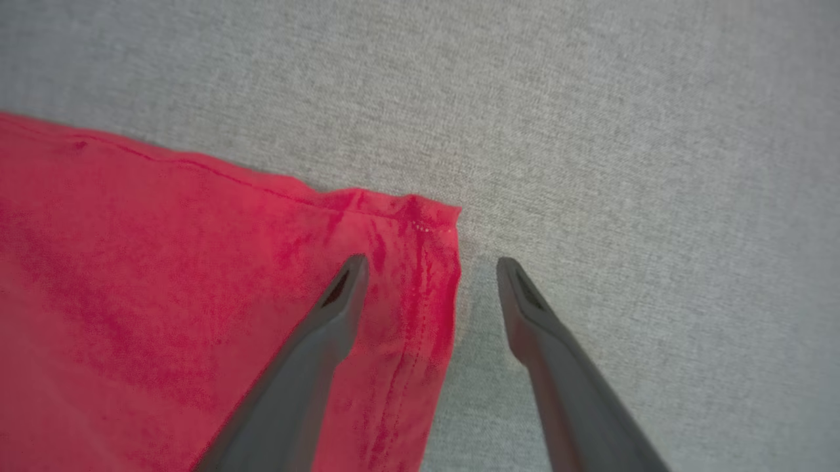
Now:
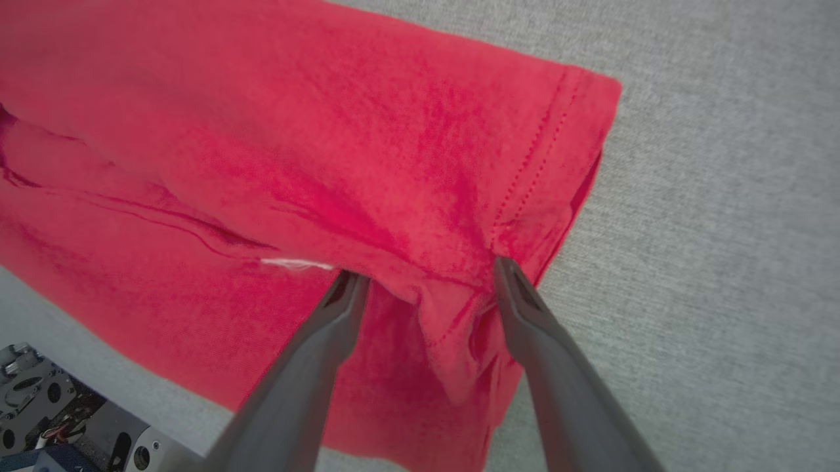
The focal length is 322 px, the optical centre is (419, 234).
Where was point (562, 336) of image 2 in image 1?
on the gripper
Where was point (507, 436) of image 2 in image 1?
out of view
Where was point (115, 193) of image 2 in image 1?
out of view
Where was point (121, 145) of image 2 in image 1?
out of view
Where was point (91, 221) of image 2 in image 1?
out of view
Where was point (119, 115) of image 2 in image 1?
out of view
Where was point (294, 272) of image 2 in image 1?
out of view
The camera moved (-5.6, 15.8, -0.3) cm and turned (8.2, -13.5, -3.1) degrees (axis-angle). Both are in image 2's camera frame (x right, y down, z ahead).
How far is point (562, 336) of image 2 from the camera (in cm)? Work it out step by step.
In image 1: it moves with the camera, so can't triangulate
Depth by eye ≈ 7.4 cm
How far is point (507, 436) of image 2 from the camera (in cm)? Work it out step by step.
In image 1: out of view, so can't triangulate
Depth by eye ≈ 11.2 cm
